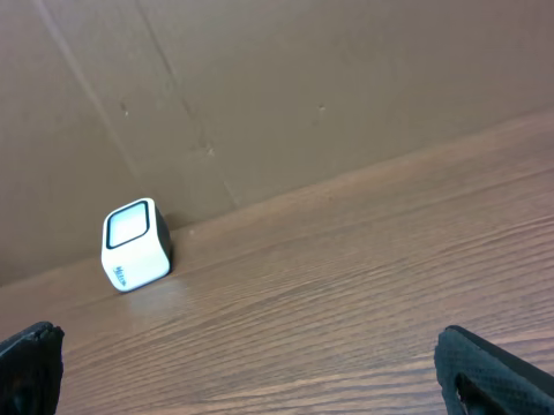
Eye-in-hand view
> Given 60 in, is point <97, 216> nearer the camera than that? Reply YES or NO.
YES
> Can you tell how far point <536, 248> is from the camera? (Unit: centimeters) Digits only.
33.9
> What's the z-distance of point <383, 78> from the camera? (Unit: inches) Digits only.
21.6
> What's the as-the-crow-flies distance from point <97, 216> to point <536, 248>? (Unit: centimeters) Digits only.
66.9
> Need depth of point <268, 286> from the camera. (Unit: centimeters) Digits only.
43.0
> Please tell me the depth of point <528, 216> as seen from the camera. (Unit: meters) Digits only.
0.378
